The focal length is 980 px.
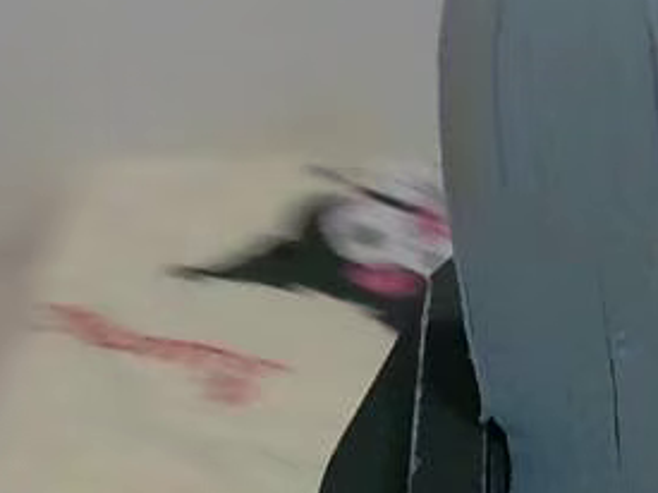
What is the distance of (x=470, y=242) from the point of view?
0.238 feet

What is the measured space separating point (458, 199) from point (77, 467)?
457 millimetres

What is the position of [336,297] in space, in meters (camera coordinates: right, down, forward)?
(0.006, 0.033, 0.668)

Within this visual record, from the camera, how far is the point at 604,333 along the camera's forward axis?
0.069 metres

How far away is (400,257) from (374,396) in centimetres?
63.3

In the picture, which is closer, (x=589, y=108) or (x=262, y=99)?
(x=589, y=108)

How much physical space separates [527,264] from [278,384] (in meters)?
0.510

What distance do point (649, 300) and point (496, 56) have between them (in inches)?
0.83

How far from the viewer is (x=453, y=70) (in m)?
0.072

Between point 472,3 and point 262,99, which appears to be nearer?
point 472,3

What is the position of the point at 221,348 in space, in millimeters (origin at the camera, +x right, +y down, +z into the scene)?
(-62, 59, 606)

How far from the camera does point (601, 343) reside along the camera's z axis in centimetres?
6.9

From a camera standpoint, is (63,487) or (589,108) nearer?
(589,108)

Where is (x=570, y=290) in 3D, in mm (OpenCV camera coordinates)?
(17, 3, 70)

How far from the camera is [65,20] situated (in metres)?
0.796

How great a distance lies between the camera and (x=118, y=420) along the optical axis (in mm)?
537

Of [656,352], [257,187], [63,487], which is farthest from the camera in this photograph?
[257,187]

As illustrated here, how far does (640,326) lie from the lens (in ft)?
0.223

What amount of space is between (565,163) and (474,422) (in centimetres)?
2.0

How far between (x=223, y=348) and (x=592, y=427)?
1.784 feet

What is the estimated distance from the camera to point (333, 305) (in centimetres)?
65.8

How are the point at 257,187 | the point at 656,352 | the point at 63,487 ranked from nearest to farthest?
the point at 656,352
the point at 63,487
the point at 257,187

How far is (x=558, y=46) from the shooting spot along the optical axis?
6.9 centimetres
